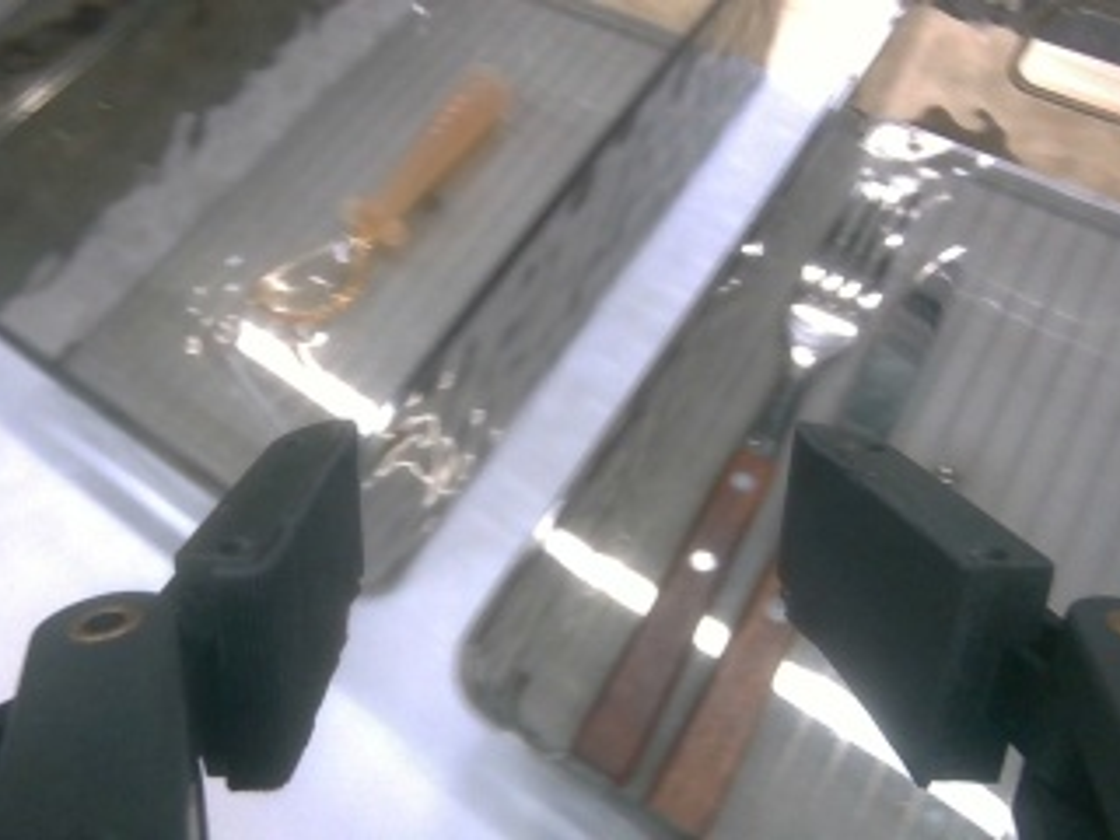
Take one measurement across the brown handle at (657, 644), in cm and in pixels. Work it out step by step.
Physical span: about 10.3 cm
Opposite edges: (596, 767), (755, 451)
Span in the image = sqrt((755 - 596)^2 + (767 - 451)^2) = 354 px
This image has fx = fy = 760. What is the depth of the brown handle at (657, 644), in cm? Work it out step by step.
Distance = focal length * physical span / span in the image = 760 * 10.3 / 354 = 22.1 cm
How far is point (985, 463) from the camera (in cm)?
22.7
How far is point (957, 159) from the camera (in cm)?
27.6
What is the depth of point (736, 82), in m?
0.270
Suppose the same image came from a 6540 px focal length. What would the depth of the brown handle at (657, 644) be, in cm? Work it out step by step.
Distance = focal length * physical span / span in the image = 6540 * 10.3 / 354 = 190.3 cm
